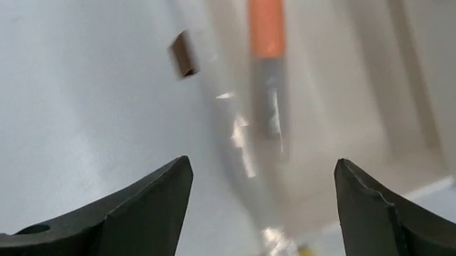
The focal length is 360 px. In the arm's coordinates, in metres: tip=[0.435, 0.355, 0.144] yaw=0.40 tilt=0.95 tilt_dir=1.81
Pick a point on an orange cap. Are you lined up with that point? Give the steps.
Orange cap: pixel (266, 4)
Spot straight below the gripper: (235, 156)
Offset right in the image: about 0.015 m
Offset up in the image: about 0.102 m
Image right, in the arm's axes = (cos(yaw), sin(yaw)) = (cos(0.40), sin(0.40)) = (0.921, 0.389)
Image up, in the arm's axes = (-sin(yaw), cos(yaw)) = (-0.389, 0.921)
Move = offset right * image right + offset up * image up = 0.015 * (0.921, 0.389) + 0.102 * (-0.389, 0.921) = (-0.026, 0.100) m
New position = tip + move = (0.435, 0.355) + (-0.026, 0.100) = (0.409, 0.455) m
Length of the move = sqrt((-0.026)^2 + 0.100^2) = 0.103 m
Lined up (within 0.02 m)? 0.103 >= 0.02, so no
